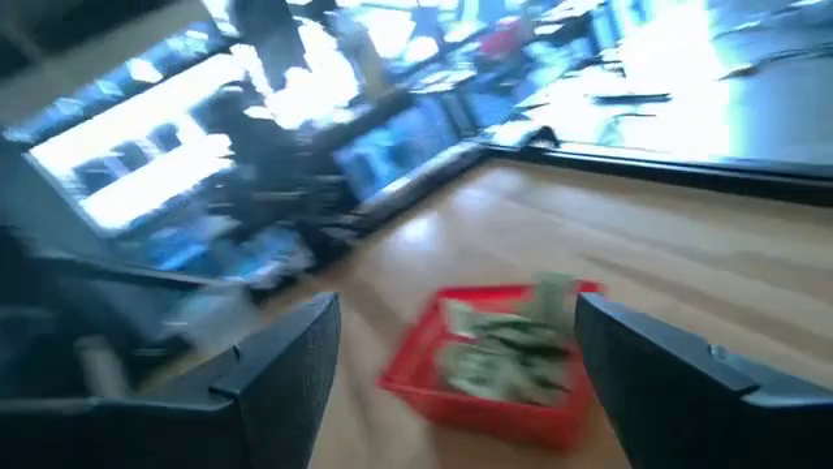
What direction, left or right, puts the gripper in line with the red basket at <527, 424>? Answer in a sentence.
In the photo, the red basket at <527, 424> is found to the right of the gripper.

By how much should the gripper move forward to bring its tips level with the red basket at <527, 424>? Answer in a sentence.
The gripper's remaining advance to be level with the red basket at <527, 424> is 10.6 cm.

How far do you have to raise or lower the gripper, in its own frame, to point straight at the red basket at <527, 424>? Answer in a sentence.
The up/down move of the end effector in its own frame that lines it up with the red basket at <527, 424> is 14.3 cm down.

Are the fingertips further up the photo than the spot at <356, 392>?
Yes.

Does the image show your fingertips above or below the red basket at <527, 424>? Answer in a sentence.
In the image, the fingertips are above the red basket at <527, 424>.

